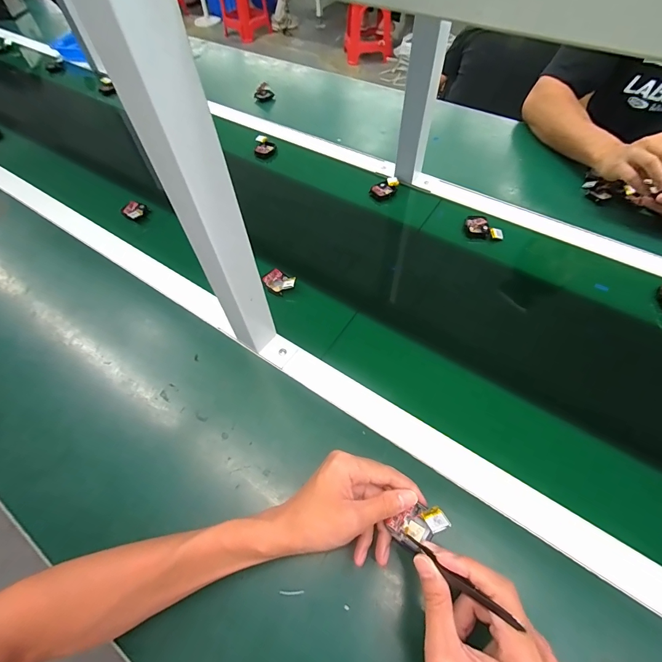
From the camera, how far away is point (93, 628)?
0.29 metres

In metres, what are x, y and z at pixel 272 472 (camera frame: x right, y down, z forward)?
(-0.066, 0.159, 0.390)

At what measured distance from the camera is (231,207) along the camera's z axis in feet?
1.00

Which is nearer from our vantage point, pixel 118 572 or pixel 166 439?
pixel 118 572

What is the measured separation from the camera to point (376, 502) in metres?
0.32

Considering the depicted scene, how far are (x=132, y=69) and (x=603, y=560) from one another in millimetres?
667

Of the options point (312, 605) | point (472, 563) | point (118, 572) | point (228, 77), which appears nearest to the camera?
point (472, 563)

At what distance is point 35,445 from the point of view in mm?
419

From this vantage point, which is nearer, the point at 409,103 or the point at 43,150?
the point at 409,103

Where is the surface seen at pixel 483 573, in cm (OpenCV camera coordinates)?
(11.3, 18.0, 25.7)

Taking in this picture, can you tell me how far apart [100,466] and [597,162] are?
885 mm

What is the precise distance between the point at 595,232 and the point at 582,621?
21.65 inches

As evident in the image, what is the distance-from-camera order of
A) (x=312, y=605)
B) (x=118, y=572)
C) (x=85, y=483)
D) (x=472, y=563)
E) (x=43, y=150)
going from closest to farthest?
(x=472, y=563)
(x=118, y=572)
(x=312, y=605)
(x=85, y=483)
(x=43, y=150)

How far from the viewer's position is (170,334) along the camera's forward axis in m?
0.48

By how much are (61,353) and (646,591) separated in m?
0.79

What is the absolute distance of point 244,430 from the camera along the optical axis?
41.5 centimetres

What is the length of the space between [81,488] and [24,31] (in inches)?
69.34

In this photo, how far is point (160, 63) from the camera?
202 millimetres

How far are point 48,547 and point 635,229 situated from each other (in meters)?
0.91

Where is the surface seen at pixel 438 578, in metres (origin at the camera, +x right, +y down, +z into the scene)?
(0.085, 0.195, 0.274)

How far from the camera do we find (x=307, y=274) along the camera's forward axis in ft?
2.00

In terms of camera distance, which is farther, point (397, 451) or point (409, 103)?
point (409, 103)

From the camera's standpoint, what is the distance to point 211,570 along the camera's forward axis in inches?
11.95
